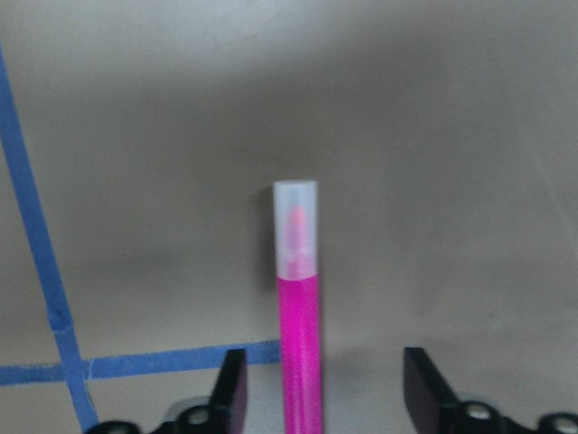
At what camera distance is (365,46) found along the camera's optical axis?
0.150 metres

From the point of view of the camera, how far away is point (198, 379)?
0.609 feet

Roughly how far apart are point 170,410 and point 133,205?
0.311ft

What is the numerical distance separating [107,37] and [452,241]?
0.153m

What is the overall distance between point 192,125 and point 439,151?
9.4cm

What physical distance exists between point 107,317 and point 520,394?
0.177 metres

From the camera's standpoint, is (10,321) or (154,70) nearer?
(154,70)

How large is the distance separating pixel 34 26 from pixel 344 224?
143mm

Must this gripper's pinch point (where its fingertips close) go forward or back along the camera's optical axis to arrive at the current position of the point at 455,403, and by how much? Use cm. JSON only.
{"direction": "back", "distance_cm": 4.7}

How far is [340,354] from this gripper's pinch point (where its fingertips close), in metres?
0.017

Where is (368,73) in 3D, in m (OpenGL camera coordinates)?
(0.028, 0.052, -0.152)

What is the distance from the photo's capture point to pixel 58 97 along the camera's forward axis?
166mm

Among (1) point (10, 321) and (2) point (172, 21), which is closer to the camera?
(2) point (172, 21)

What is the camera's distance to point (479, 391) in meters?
0.172

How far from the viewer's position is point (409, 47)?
0.486 ft

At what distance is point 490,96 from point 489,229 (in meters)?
0.049

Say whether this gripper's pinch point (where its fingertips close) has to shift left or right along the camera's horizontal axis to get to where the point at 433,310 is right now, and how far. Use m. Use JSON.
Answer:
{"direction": "right", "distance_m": 0.044}

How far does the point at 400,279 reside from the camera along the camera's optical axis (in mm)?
166

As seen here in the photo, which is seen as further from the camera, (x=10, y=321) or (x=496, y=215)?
(x=10, y=321)

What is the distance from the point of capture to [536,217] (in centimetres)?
15.6

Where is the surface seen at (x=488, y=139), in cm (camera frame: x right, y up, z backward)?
(7.1, 2.9, -15.2)

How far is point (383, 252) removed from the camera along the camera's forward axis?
0.165 meters

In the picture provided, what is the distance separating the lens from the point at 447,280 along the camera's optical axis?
6.47 inches

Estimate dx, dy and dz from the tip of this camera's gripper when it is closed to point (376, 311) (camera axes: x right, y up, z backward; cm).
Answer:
(2.2, 2.0, -1.0)

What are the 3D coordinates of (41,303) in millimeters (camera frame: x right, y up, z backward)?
(-112, -38, -186)
